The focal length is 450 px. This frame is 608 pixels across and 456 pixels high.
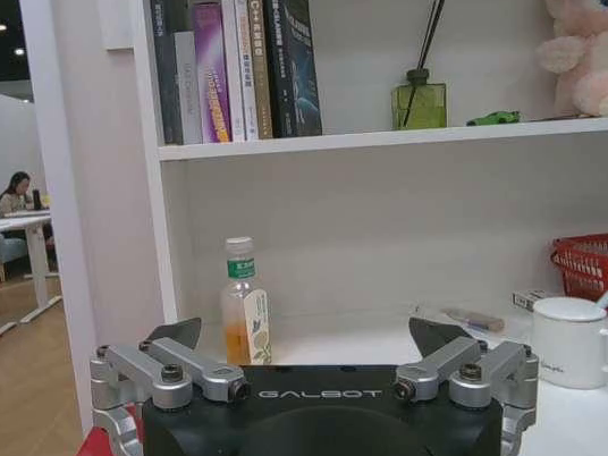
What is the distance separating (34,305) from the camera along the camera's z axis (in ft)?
11.53

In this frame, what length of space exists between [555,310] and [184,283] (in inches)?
21.22

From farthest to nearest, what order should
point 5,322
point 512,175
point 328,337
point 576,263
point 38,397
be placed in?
point 5,322 → point 38,397 → point 512,175 → point 576,263 → point 328,337

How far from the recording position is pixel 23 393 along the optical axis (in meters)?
2.15

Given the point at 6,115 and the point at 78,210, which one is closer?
the point at 78,210

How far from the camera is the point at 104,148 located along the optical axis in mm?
819

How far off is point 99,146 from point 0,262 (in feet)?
13.99

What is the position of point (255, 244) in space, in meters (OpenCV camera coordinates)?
(-0.094, 0.033, 0.871)

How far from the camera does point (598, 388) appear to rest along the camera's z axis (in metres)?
0.59

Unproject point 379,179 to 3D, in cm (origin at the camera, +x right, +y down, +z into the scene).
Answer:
(14.7, -9.4, 88.2)

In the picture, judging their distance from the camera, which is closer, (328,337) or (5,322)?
(328,337)

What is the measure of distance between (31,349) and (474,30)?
2920 mm

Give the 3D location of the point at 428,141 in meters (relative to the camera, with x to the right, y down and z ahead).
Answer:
(0.158, -0.111, 0.579)

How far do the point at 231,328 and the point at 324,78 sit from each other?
1.585 feet

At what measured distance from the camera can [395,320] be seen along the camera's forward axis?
85.2cm

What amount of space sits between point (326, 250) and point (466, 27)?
50.1 cm

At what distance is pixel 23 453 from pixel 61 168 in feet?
4.87

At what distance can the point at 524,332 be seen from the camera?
76.2 cm

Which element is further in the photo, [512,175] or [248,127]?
[512,175]

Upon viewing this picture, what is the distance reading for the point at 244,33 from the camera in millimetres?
632

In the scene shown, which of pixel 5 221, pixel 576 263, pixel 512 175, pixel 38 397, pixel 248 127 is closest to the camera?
pixel 248 127

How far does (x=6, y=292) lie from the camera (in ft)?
13.00

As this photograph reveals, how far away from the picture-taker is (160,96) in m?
0.63
